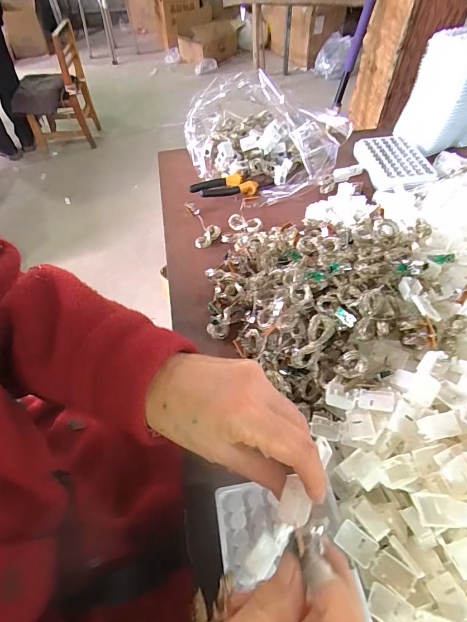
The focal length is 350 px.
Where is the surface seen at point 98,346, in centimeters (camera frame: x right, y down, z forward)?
(-8.8, 2.3, 22.9)

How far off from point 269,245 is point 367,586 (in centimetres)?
35.4

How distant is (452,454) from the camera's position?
260 mm

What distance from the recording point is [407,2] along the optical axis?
98.1 cm

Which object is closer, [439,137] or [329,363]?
[329,363]

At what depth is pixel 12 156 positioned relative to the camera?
193.8 centimetres

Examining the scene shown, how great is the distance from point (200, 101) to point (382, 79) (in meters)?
0.938

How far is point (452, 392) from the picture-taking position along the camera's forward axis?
0.297m

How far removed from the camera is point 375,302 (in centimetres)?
34.2

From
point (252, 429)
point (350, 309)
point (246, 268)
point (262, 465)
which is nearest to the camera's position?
point (252, 429)

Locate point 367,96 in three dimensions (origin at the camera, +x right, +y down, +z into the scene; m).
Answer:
(0.483, -0.774, 1.276)

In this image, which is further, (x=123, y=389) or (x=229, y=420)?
(x=123, y=389)

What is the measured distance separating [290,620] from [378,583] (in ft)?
0.455

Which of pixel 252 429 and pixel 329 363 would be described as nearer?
pixel 252 429

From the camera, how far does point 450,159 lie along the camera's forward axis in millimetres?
584

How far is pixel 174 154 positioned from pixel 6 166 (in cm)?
178.4

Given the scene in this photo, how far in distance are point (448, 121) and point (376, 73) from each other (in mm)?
803

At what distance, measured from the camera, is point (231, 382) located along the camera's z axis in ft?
0.677

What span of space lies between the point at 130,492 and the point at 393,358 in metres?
0.314

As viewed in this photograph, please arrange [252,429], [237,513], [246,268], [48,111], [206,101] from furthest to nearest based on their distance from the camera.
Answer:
[48,111], [206,101], [246,268], [237,513], [252,429]

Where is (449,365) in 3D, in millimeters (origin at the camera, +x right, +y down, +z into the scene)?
(191, 49, 312)

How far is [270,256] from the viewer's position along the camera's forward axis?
0.451 m

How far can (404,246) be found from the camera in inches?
15.61
